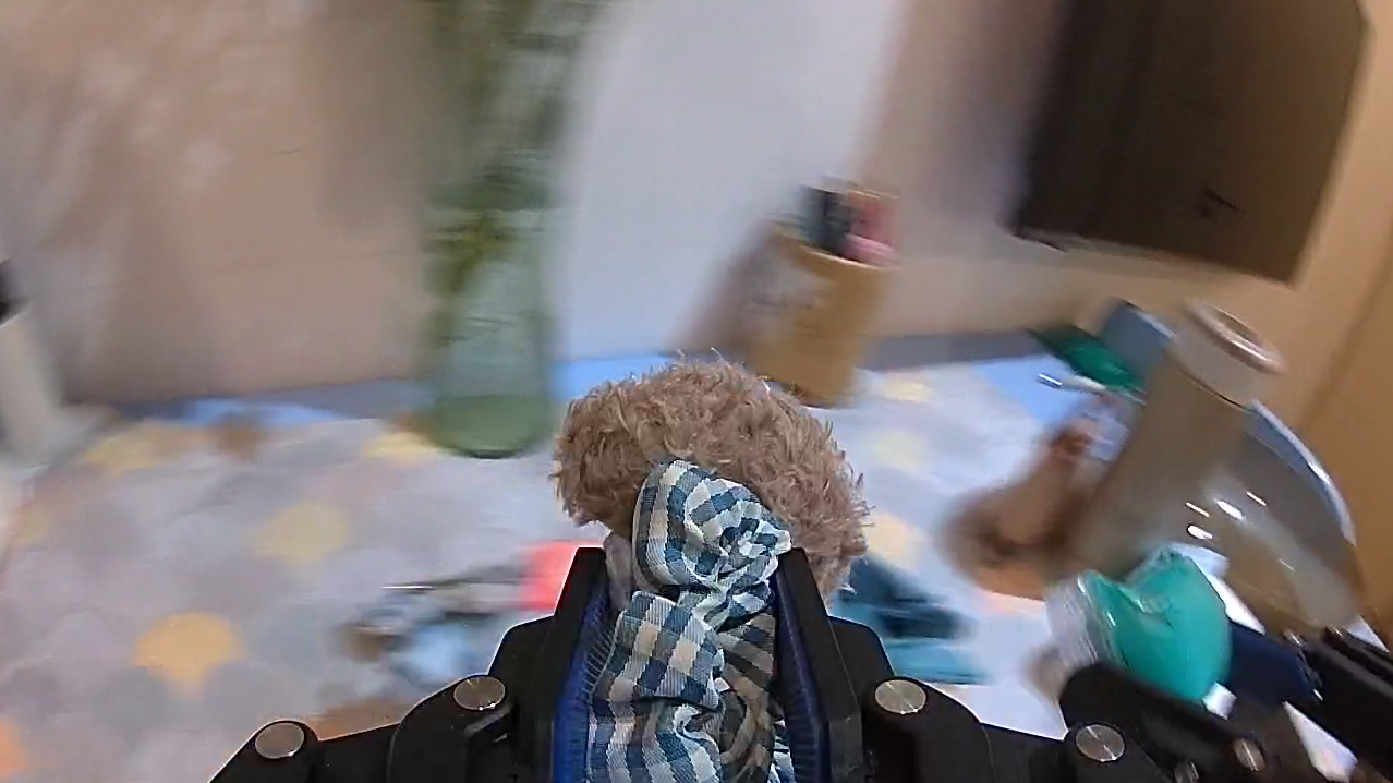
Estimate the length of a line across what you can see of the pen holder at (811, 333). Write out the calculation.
Actual span ≈ 8.5 cm
Edges: (757, 303), (868, 338)
Span in the image = √((868 - 757)² + (338 - 303)²) = 116 px
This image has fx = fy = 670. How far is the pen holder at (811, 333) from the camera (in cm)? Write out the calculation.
Depth = focal length · actual span / span in the image = 670 · 8.5 / 116 = 49.1 cm
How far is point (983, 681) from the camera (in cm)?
30.7
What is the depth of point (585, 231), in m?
0.44
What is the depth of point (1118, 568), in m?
0.34
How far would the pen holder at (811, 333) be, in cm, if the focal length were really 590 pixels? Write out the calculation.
Depth = focal length · actual span / span in the image = 590 · 8.5 / 116 = 43.2 cm
